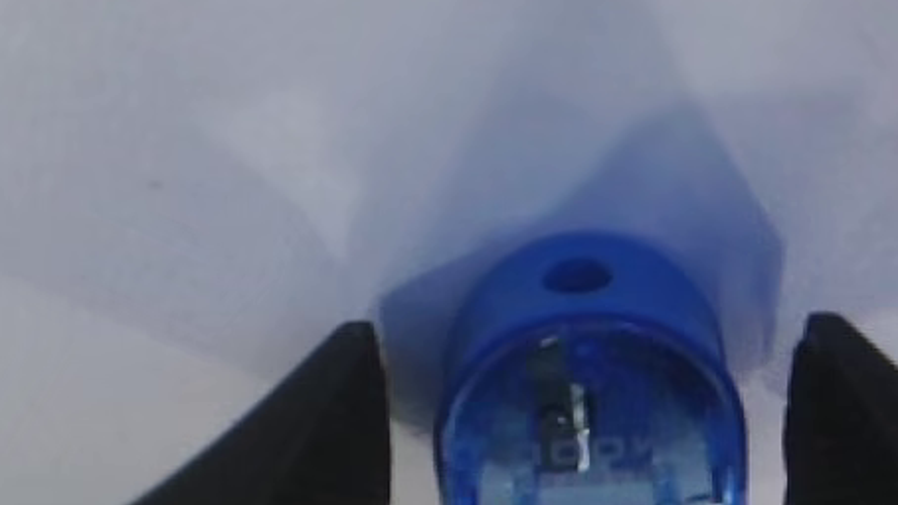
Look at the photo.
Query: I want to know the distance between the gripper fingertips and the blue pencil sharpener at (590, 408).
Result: 14 mm
